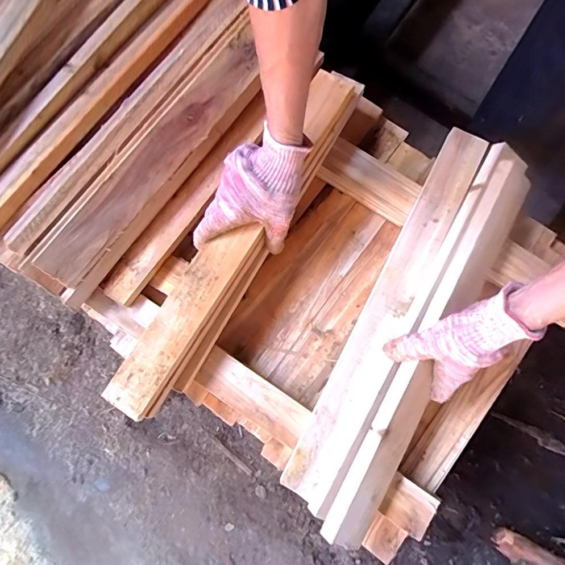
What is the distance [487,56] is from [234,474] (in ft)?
3.454

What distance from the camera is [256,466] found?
29.45 inches

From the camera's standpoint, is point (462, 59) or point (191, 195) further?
point (462, 59)

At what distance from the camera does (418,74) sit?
2.877 feet

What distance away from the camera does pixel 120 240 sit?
49.5 centimetres

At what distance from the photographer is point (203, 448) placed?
753mm

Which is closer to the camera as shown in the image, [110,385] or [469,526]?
[110,385]

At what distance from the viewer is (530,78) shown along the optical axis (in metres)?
0.582

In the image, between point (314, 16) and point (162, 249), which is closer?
point (314, 16)

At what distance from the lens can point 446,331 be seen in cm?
41.1

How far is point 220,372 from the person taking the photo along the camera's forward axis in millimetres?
508

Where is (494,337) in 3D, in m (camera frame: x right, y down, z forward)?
(0.204, 0.053, 0.384)

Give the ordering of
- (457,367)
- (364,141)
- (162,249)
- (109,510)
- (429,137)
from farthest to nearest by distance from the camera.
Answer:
(429,137), (109,510), (364,141), (162,249), (457,367)

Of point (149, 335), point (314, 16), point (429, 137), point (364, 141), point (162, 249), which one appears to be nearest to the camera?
point (314, 16)

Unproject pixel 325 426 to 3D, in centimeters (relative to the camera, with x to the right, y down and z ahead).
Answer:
(5.2, 17.2, 47.9)

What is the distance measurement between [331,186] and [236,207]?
19.3 centimetres

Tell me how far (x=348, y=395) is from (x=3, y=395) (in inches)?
27.97

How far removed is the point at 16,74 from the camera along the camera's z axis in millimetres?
526

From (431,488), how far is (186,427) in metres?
0.454

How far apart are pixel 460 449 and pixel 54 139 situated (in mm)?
676

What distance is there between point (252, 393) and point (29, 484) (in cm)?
56.0

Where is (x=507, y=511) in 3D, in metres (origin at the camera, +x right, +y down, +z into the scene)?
(0.419, 0.428, 0.744)

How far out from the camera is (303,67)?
0.362 metres
